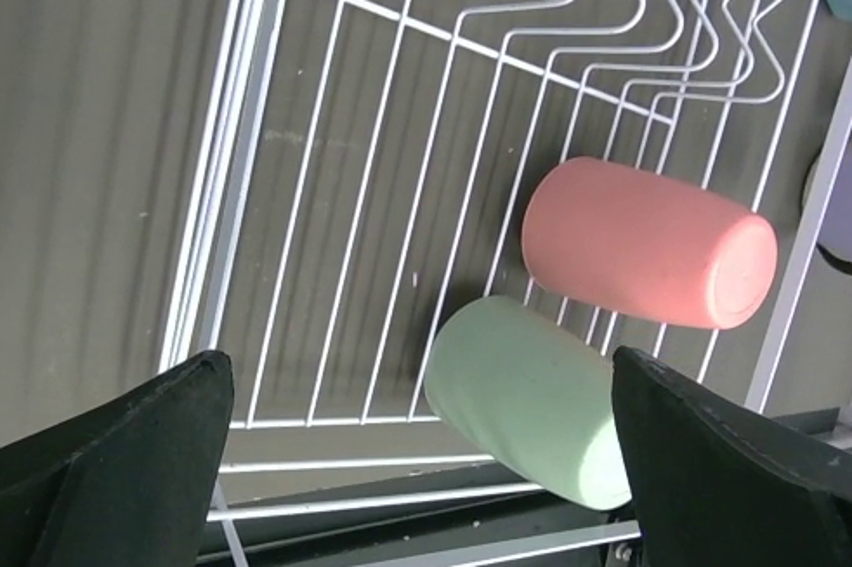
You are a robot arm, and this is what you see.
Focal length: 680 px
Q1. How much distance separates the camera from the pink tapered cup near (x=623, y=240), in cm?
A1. roughly 31.4 centimetres

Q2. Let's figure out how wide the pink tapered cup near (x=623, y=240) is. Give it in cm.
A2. roughly 6.7 centimetres

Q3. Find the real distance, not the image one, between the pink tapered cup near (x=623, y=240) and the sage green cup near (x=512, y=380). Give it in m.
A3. roughly 0.083 metres

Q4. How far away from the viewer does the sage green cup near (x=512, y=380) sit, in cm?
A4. roughly 31.0 centimetres

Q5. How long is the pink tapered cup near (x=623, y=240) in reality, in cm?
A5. roughly 12.1 centimetres

